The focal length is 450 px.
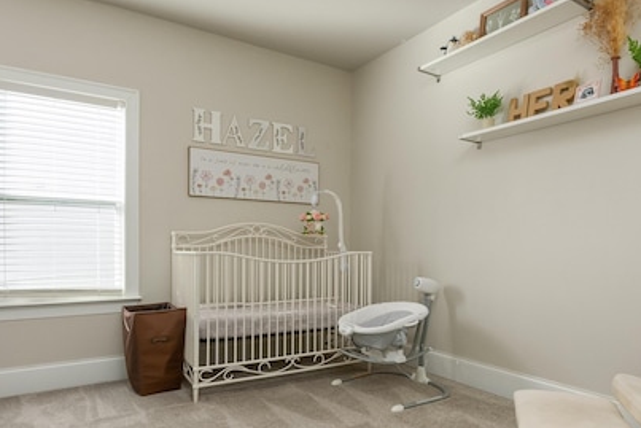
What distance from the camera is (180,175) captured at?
3352 mm

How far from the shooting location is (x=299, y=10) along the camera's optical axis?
3.19 metres

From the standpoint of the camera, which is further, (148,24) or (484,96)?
(148,24)

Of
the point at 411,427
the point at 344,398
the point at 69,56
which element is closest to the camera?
the point at 411,427

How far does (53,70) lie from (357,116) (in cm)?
224

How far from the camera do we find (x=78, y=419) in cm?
234

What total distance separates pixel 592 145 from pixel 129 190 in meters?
2.84

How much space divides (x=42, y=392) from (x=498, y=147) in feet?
10.5

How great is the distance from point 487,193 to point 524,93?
617 mm

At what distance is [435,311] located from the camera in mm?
3142

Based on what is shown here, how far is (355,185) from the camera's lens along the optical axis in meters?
4.03

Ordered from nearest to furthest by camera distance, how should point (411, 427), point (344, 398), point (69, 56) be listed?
1. point (411, 427)
2. point (344, 398)
3. point (69, 56)

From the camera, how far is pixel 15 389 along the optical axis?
2.74 metres

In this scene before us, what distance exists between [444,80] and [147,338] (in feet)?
8.50

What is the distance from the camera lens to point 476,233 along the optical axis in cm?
286

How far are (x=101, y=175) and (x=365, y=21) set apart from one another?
209 centimetres

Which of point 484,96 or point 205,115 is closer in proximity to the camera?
point 484,96

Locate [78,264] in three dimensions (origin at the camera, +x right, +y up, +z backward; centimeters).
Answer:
(-156, -35, -304)

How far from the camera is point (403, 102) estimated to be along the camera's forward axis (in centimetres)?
356

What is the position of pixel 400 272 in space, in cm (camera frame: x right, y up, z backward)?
(64, -47, -346)

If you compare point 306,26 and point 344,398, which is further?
point 306,26

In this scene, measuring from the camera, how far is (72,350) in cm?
293

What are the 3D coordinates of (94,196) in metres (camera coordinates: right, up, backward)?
(-1.47, 0.10, -3.10)
